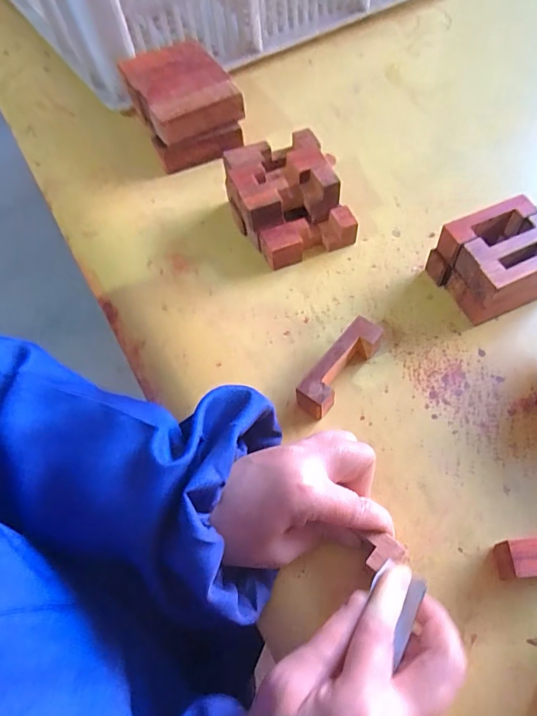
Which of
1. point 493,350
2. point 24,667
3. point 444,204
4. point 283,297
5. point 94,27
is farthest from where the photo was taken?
point 94,27

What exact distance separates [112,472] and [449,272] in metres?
0.274

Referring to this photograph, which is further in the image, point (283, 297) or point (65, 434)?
point (283, 297)

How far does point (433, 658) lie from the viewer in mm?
173

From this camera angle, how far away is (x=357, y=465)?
0.781 feet

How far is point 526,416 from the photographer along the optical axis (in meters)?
0.285

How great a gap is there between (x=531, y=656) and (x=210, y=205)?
0.409 meters

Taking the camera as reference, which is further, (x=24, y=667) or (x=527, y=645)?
(x=527, y=645)

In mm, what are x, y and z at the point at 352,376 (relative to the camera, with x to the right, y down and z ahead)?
(64, 17, 318)

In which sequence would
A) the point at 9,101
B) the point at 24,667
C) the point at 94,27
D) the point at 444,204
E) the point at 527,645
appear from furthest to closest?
the point at 9,101 → the point at 94,27 → the point at 444,204 → the point at 527,645 → the point at 24,667

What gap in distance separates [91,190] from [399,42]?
0.364 metres

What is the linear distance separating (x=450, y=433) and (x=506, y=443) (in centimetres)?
3.9

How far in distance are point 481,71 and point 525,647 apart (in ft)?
1.773

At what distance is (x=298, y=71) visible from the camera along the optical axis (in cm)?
51.4

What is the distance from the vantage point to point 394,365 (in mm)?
319

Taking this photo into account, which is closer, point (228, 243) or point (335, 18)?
point (228, 243)

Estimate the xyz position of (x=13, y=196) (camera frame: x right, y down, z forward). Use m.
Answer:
(-0.734, -0.449, 1.561)

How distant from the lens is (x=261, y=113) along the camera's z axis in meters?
0.496

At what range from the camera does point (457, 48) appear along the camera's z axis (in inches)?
20.01

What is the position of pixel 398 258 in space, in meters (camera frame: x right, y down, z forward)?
(0.112, -0.079, 0.374)

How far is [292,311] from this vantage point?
13.80 inches

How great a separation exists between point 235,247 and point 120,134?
178 mm

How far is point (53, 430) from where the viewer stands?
0.809 ft
